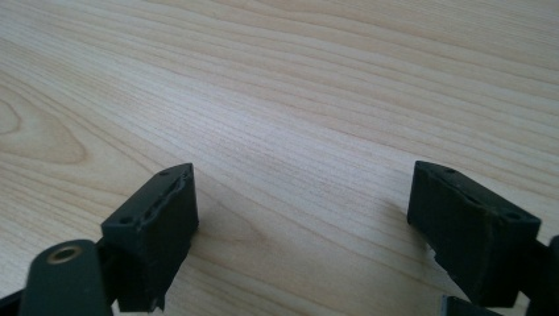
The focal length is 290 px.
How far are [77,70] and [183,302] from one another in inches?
4.85

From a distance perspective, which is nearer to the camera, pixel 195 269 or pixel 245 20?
pixel 195 269

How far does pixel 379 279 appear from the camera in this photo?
0.09 m

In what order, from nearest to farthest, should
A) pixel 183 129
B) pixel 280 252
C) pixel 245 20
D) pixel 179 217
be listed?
pixel 179 217
pixel 280 252
pixel 183 129
pixel 245 20

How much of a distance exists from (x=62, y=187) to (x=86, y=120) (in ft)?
0.10

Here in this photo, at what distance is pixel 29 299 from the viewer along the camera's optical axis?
0.04 metres

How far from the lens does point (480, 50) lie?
0.15 meters

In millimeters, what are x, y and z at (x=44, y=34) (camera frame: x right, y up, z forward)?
(-126, 66, 153)

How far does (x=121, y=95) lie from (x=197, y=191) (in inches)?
2.50

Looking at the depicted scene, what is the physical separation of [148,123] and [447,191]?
11.5 centimetres

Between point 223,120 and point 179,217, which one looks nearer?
point 179,217

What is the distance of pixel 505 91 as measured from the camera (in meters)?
0.13

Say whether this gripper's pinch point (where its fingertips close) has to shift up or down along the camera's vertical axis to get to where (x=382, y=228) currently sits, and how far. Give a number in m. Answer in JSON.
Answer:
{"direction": "down", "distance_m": 0.019}

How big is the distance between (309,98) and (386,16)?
0.08 metres

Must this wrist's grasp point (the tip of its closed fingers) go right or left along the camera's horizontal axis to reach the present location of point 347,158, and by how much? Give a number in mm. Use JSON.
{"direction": "right", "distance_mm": 19}

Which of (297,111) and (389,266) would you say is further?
(297,111)

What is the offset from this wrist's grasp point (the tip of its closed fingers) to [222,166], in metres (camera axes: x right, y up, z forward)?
(-0.031, 0.003, 0.002)

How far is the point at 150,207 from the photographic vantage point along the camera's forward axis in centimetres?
6.4

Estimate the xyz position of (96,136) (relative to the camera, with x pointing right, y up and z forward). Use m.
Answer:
(-0.077, 0.009, 0.121)

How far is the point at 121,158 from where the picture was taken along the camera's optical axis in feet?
0.38

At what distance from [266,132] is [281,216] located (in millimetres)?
37

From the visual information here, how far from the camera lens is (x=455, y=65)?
0.468 feet

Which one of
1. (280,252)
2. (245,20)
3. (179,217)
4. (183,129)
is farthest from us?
(245,20)

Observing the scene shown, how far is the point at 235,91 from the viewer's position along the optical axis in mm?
134

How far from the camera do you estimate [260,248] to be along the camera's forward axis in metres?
0.10

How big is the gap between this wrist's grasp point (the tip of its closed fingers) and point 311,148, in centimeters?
1.3

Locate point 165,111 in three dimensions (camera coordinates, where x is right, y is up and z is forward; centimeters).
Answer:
(-5.1, 2.1, 12.8)
